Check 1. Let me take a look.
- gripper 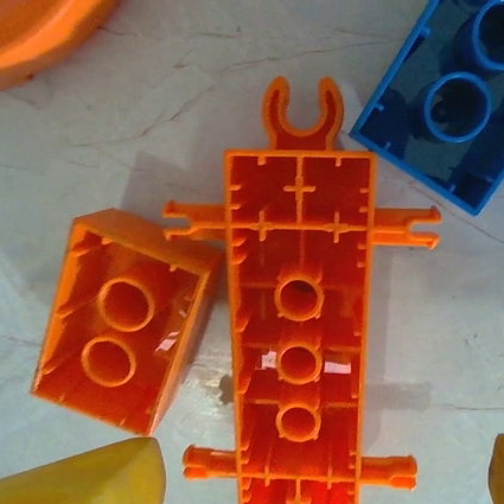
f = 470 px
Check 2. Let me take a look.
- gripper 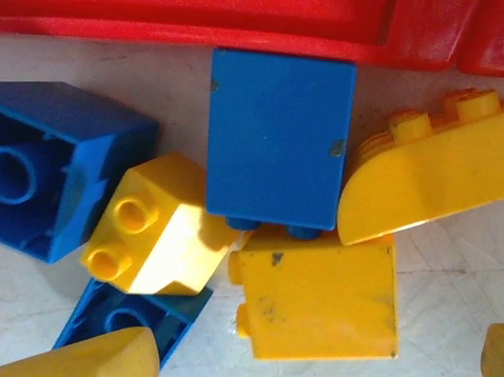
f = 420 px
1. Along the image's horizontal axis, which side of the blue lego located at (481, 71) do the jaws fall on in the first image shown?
left
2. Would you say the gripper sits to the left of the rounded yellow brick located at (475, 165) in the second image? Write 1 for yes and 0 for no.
1
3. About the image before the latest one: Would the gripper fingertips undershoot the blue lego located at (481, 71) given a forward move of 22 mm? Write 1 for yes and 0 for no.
1
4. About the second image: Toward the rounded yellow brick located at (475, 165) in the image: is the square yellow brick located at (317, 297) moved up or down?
up
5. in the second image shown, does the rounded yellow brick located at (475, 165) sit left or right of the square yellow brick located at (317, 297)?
right
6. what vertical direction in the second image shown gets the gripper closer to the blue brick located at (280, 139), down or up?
up
